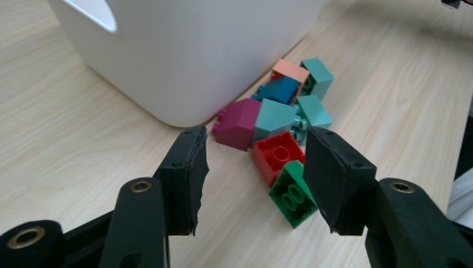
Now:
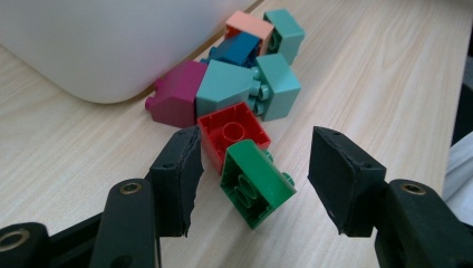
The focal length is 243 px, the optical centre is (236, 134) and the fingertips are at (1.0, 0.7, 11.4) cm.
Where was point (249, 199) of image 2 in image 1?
[295, 203]
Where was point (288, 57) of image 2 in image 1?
[320, 97]
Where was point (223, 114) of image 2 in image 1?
[273, 140]
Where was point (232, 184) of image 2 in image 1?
[280, 193]
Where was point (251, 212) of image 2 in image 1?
[295, 214]
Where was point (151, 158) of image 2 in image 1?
[214, 172]
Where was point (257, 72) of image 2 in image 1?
[298, 108]
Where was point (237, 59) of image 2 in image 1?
[283, 98]
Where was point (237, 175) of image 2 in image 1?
[287, 185]
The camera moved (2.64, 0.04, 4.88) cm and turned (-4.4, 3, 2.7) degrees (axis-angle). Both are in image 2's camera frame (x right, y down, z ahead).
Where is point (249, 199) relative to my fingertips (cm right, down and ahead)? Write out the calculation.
Same point in image 1: (295, 203)
Lens distortion: small
Without the rotation = (295, 203) rotated by (4.4, -3, -2.7) degrees = (283, 180)
Parallax in x = 283 - 249 = 34 px
Pixels from centre = 283 - 236 = 47 px
Depth = (focal length * move right - pixels from centre * move ahead) / parallax = (243 * 2.64 - 47 * 4.88) / 34 = (641.52 - 229.36) / 34 = 412.16 / 34 = 12.1 cm
Right of the camera = (x - centre x) * depth / focal length = (249 - 236) * 12.1 / 243 = 0.6 cm
Down from the camera = (y - centre y) * depth / focal length = (199 - 134) * 12.1 / 243 = 3.2 cm
From the fingertips = (right, down, depth) - fingertips = (0.6, 3.2, 12.1) - (1.0, 0.7, 11.4) = (-0.4, 2.5, 0.7) cm
Would the fingertips close on that exact spot? no
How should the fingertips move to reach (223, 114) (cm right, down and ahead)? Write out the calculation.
Same point in image 1: (273, 140)
Lens distortion: small
Without the rotation = (273, 140) rotated by (4.4, -3, -2.7) degrees = (260, 120)
Parallax in x = 260 - 223 = 37 px
Pixels from centre = 260 - 236 = 24 px
Depth = (focal length * move right - pixels from centre * move ahead) / parallax = (243 * 2.64 - 24 * 4.88) / 37 = (641.52 - 117.12) / 37 = 524.4 / 37 = 14.2 cm
Right of the camera = (x - centre x) * depth / focal length = (223 - 236) * 14.2 / 243 = -0.8 cm
Down from the camera = (y - centre y) * depth / focal length = (114 - 134) * 14.2 / 243 = -1.2 cm
From the fingertips = (right, down, depth) - fingertips = (-0.8, -1.2, 14.2) - (1.0, 0.7, 11.4) = (-1.8, -1.9, 2.8) cm
Would the fingertips close on that exact spot? no
